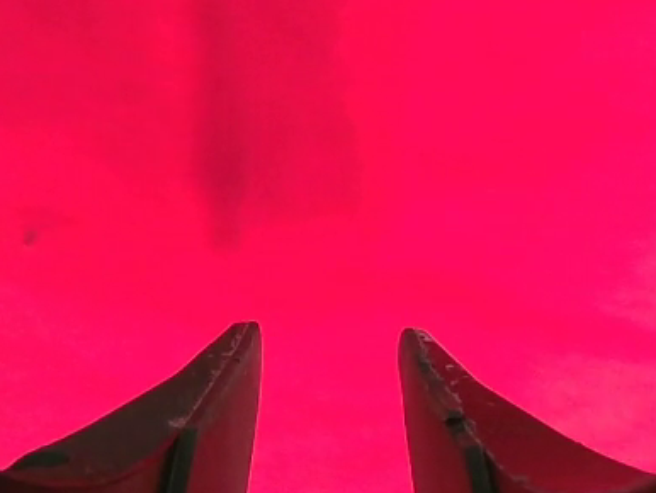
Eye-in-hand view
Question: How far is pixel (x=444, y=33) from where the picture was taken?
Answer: It's about 14.9 cm away.

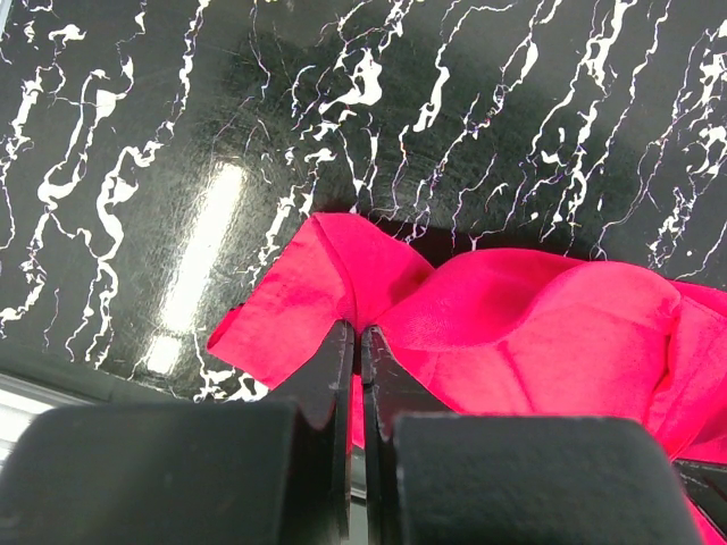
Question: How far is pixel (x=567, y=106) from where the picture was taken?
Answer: It's about 35.3 cm away.

